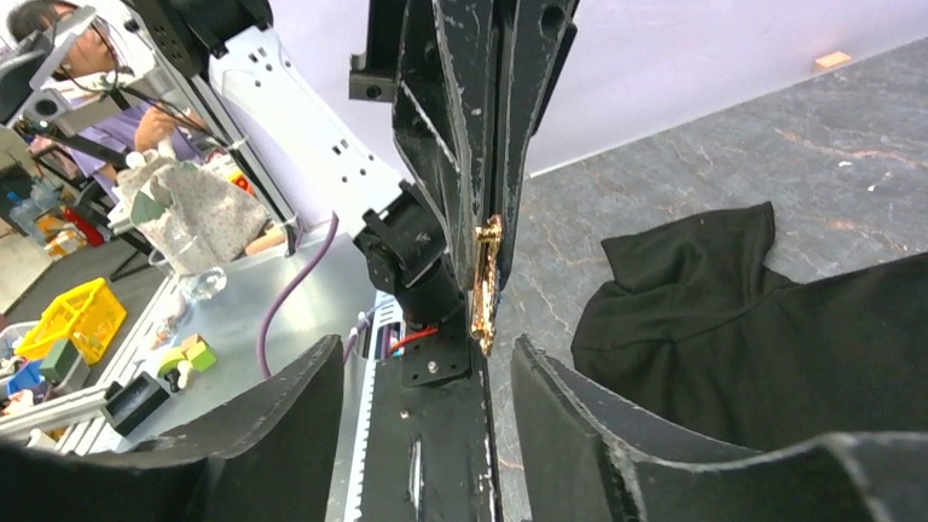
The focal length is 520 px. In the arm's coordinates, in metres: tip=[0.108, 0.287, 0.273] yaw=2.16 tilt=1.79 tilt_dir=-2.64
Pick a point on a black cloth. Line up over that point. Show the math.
Black cloth: pixel (767, 360)
Where the gripper would land: below the picture
Offset right in the picture ~ 0.169 m
Offset up in the picture ~ 0.163 m
Picture right, in the arm's axes = (cos(yaw), sin(yaw)) = (cos(2.16), sin(2.16)) = (-0.556, 0.831)
Picture up, in the arm's axes = (-sin(yaw), cos(yaw)) = (-0.831, -0.556)
Move = offset right * picture right + offset up * picture up = 0.169 * (-0.556, 0.831) + 0.163 * (-0.831, -0.556) = (-0.229, 0.050) m
Target = tip + move = (0.108, 0.287) + (-0.229, 0.050) = (-0.121, 0.337) m
Length of the move = sqrt((-0.229)**2 + 0.050**2) = 0.234 m
Lined up already (within 0.02 m)? 0.234 >= 0.02, so no
